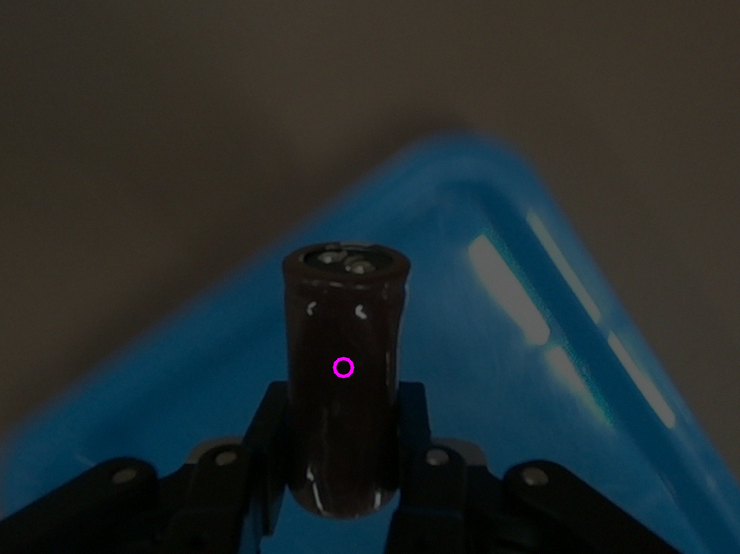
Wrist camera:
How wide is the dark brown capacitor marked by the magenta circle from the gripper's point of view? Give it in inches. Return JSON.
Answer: {"estimate_in": 1.0}
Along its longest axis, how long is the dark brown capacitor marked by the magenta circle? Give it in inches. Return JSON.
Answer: {"estimate_in": 2.6}
